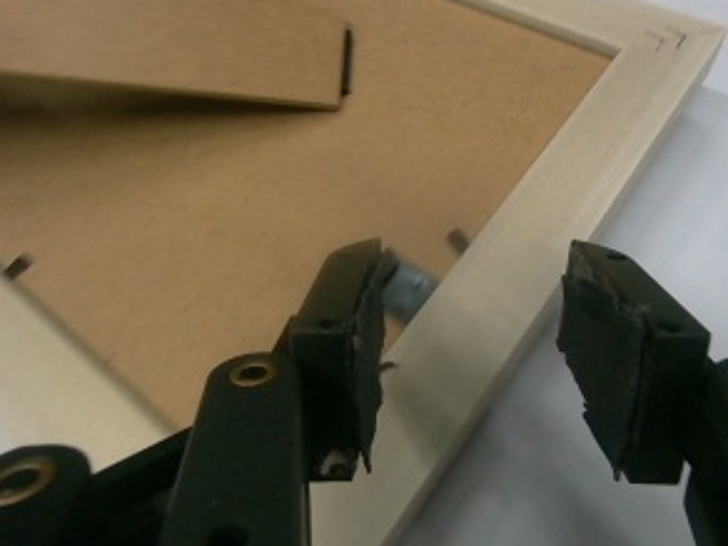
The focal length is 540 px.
Need depth of pixel 362,362 from the camera.
[A] 5.0 cm
[B] 7.7 cm
[C] 12.0 cm
[D] 3.2 cm
Answer: B
Please report the distance between the lens and pixel 290,155.
[A] 17.6 cm
[B] 11.1 cm
[C] 27.9 cm
[D] 44.2 cm
Answer: A
Could you check which is nearer to the camera, pixel 11,325 or pixel 215,145?
[A] pixel 11,325
[B] pixel 215,145
Answer: A
What's the spatial distance between pixel 46,205 and pixel 290,155?
[A] 28.0 cm
[B] 7.4 cm
[C] 14.4 cm
[D] 54.4 cm
Answer: B
checking depth order, pixel 46,205 or pixel 410,357 nearer the camera?
[A] pixel 410,357
[B] pixel 46,205
Answer: A
How far is pixel 18,165 from me, looking through this camera?
[A] 32.9 cm
[B] 18.3 cm
Answer: B
